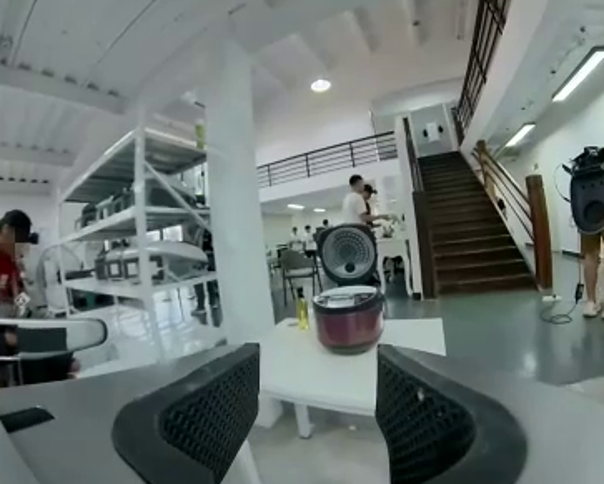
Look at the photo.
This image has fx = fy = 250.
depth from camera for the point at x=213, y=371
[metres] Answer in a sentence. Its depth is about 0.08 m.
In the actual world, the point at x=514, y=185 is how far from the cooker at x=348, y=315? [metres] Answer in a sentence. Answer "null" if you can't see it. It comes to 3.39 m.
